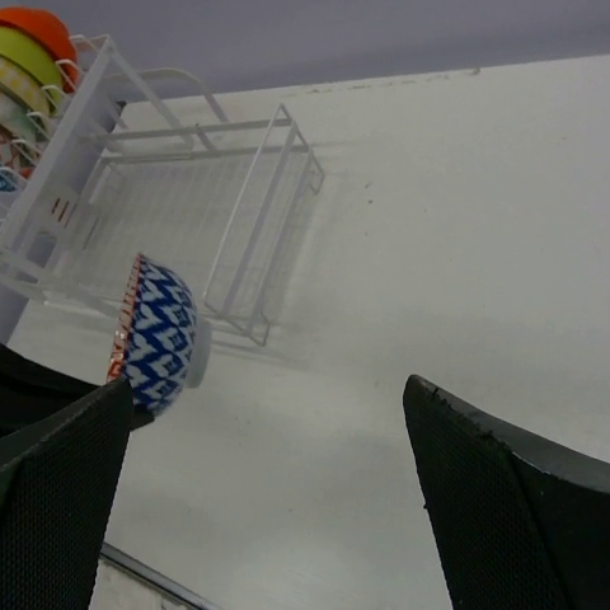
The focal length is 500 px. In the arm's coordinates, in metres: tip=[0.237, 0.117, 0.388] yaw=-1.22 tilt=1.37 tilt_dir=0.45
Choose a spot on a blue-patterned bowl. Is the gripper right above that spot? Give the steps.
Blue-patterned bowl: pixel (159, 350)
Where the gripper would land: (459, 500)
Offset right in the picture ≈ -0.112 m
Offset up in the picture ≈ 0.059 m
Picture right, in the arm's axes = (cos(yaw), sin(yaw)) = (cos(-1.22), sin(-1.22)) = (0.344, -0.939)
Picture up, in the arm's axes = (-sin(yaw), cos(yaw)) = (0.939, 0.344)
Move = offset right × picture right + offset up × picture up = -0.112 × (0.344, -0.939) + 0.059 × (0.939, 0.344) = (0.017, 0.125) m
Target = tip + move = (0.237, 0.117) + (0.017, 0.125) = (0.254, 0.242) m
Distance to move = √(0.017² + 0.125²) = 0.126 m
Lined up (within 0.02 m)? 0.126 ≥ 0.02, so no
